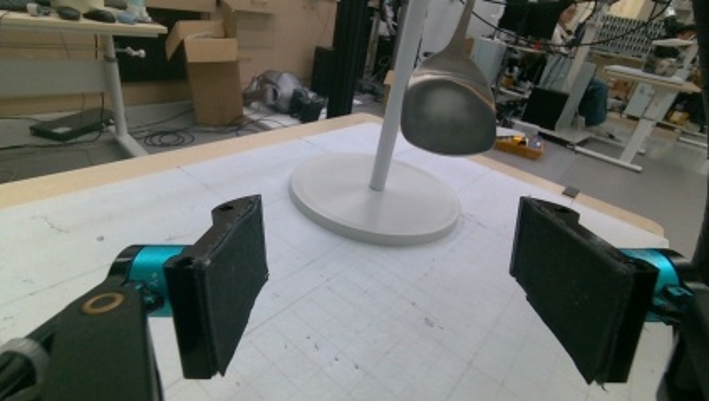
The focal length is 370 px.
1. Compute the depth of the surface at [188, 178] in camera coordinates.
around 421 mm
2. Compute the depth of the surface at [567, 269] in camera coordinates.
around 80 mm
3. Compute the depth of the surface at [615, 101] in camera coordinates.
around 4100 mm
